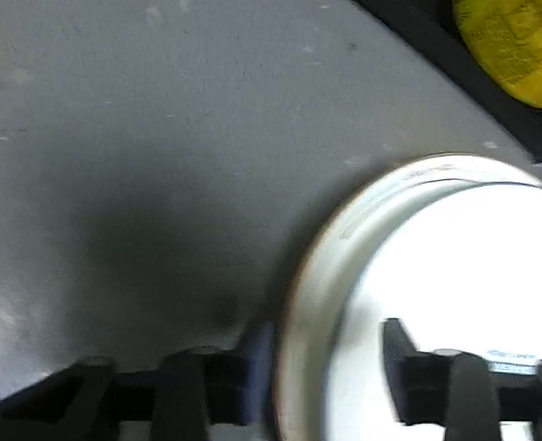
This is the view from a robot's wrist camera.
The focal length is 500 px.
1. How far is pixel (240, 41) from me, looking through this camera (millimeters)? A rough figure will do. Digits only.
229
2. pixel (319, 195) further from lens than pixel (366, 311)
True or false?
true
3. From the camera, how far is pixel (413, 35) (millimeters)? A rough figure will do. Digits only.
247
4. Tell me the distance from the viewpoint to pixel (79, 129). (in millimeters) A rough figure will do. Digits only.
199
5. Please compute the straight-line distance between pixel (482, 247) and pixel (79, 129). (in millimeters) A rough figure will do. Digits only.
177
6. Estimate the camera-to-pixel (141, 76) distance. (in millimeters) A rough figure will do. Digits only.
212
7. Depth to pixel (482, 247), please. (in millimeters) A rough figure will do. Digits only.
192
